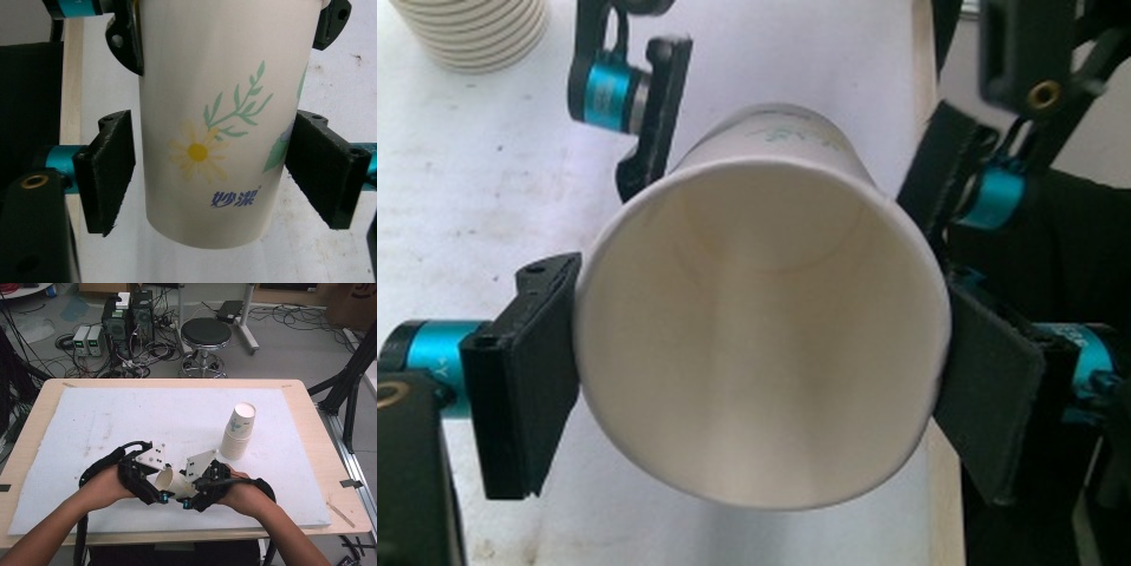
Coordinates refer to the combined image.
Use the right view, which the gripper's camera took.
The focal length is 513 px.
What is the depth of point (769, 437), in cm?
10.6
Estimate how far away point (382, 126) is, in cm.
26.0
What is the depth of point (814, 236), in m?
0.155
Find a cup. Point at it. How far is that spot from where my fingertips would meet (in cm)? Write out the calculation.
Where the fingertips would meet: pixel (741, 316), depth ≈ 11.4 cm
Cup: pixel (764, 343), depth ≈ 13.4 cm
Forward = object depth − fingertip depth = 13.4 − 11.4 = 2.0 cm
Right of the fingertips ≈ 0.8 cm
Down from the fingertips ≈ 0.8 cm
Distance = √(forward² + right² + down²) = √(2.0² + 0.8² + 0.8²) = 2.3 cm
